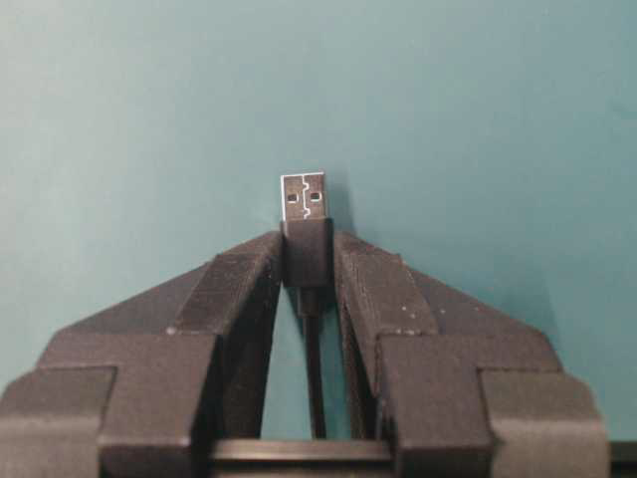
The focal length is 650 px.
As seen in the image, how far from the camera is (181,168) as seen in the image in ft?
0.515

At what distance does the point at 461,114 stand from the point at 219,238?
64mm

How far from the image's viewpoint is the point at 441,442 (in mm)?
66

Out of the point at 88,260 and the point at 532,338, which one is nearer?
the point at 532,338

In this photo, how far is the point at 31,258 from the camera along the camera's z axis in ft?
0.531

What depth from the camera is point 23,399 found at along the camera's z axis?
7.0cm

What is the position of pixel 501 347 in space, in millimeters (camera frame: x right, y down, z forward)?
(24, 13, 82)

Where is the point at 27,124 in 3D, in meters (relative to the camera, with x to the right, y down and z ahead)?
(-0.073, -0.031, 0.163)

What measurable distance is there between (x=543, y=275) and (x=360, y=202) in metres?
0.045

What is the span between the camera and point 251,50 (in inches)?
6.21

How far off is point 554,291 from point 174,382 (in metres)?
0.102

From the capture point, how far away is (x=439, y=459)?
67mm

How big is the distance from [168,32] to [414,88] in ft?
0.206

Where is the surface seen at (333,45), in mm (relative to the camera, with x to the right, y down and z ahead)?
(5, -49, 155)

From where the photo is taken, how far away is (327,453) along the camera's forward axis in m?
0.073

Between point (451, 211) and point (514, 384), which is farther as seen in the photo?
point (451, 211)

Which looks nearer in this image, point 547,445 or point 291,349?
point 547,445

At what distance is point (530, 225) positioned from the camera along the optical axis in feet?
0.482

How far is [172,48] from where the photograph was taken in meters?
0.160

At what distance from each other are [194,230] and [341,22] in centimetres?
6.1

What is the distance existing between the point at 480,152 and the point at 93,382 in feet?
0.342
